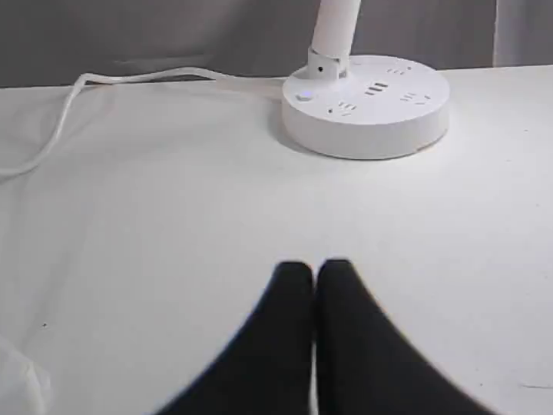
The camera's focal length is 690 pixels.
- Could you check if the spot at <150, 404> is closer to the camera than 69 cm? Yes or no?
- Yes.
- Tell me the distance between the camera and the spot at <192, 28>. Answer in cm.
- About 143.8 cm.
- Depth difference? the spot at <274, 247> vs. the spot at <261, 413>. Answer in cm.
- About 39.0 cm.
